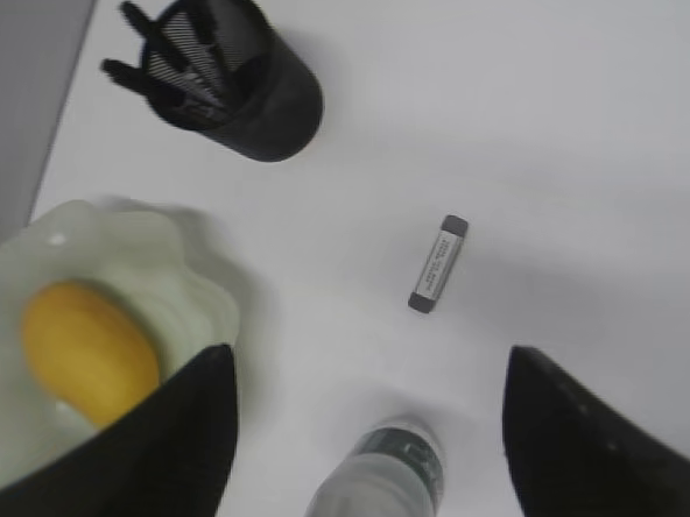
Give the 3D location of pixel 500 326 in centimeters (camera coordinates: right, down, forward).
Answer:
(9.8, 4.3, 36.2)

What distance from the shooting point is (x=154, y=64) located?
0.330 m

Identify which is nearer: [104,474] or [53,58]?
[104,474]

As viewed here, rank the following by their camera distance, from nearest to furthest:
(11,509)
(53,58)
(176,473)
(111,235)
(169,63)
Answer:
(11,509)
(176,473)
(169,63)
(111,235)
(53,58)

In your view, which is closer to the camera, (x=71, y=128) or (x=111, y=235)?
(x=111, y=235)

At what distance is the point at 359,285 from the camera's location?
386mm

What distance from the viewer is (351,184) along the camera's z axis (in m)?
0.391

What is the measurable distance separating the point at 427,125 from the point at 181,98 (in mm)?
158

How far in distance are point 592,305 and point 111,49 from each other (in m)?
0.394

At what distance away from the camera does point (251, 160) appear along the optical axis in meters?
0.410

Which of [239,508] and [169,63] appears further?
[239,508]

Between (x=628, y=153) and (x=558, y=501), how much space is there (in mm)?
310

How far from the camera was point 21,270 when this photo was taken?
39.7 centimetres

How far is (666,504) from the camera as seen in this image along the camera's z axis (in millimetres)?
67

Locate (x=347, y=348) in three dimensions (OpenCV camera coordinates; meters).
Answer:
(0.002, 0.060, 0.386)

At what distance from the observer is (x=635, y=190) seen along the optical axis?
34.7cm

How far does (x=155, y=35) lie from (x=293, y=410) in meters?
0.249

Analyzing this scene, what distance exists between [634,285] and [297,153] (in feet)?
0.762

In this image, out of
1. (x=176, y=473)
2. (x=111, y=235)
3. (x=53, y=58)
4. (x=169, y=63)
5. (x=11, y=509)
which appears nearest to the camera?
(x=11, y=509)

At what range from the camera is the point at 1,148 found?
41.8cm

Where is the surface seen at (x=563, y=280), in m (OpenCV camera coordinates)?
(0.135, 0.013, 0.354)

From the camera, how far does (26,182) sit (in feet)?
1.461

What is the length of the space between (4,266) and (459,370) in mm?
312
